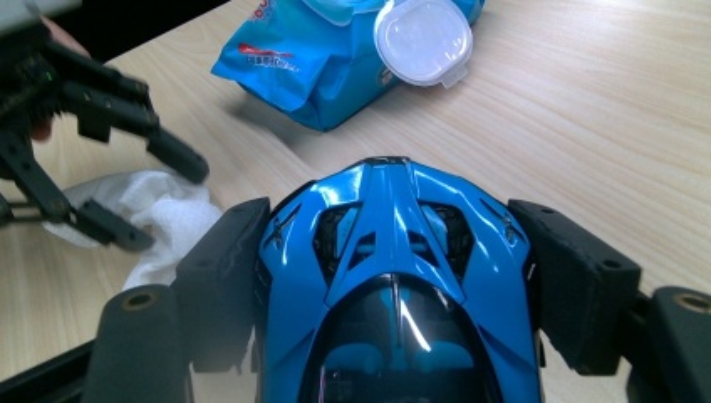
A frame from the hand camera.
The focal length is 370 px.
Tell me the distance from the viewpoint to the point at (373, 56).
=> About 24.6cm from the camera.
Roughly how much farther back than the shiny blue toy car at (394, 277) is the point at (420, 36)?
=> I'd say 18.9cm.
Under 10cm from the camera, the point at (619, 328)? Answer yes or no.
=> Yes.
